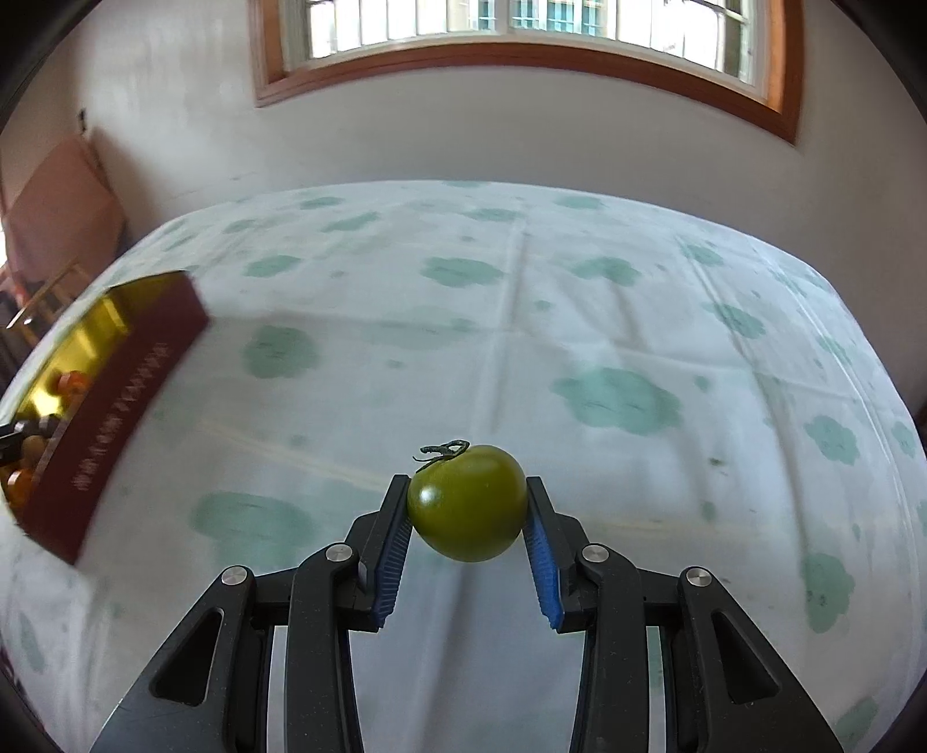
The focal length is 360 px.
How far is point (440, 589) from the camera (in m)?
0.116
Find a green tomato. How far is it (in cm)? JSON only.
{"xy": [468, 503], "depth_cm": 9.5}
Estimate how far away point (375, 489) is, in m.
0.143
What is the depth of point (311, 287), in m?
0.253
